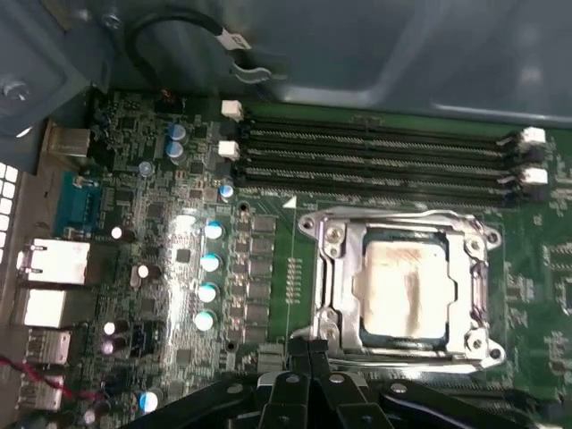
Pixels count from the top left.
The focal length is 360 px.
Say the depth of the cpu cover at pixel [339, 269].
[A] 8.0 centimeters
[B] 16.7 centimeters
Answer:
B
camera to the spot at pixel [404, 155] longer than camera to the spot at pixel [498, 24]?
[A] Yes
[B] No
Answer:
A
Could you check which is nearer to the camera, the spot at pixel [548, 138] or the spot at pixel [432, 332]?
[A] the spot at pixel [548, 138]
[B] the spot at pixel [432, 332]
Answer:
B
The spot at pixel [203, 99] is how far from the camera?
[A] 64.1 centimeters
[B] 34.3 centimeters
[C] 18.3 centimeters
Answer:
C
Tell me if the spot at pixel [420, 203] is nearer to the camera than 10 centimeters.
[A] Yes
[B] No
Answer:
B
Can you tell how far the spot at pixel [79, 213] is from the camera?
[A] 16.3 centimeters
[B] 24.3 centimeters
[C] 7.3 centimeters
[D] 10.9 centimeters
Answer:
A
